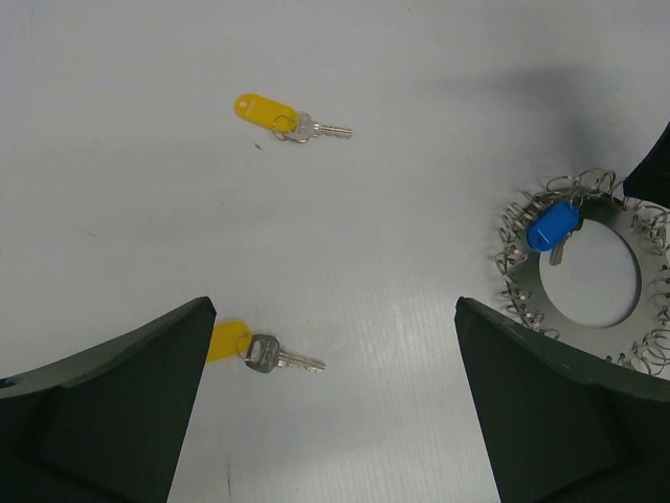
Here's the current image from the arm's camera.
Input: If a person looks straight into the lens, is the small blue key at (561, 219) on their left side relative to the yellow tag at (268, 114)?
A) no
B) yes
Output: B)
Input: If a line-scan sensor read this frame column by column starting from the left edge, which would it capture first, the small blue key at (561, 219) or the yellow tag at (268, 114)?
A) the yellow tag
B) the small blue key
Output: A)
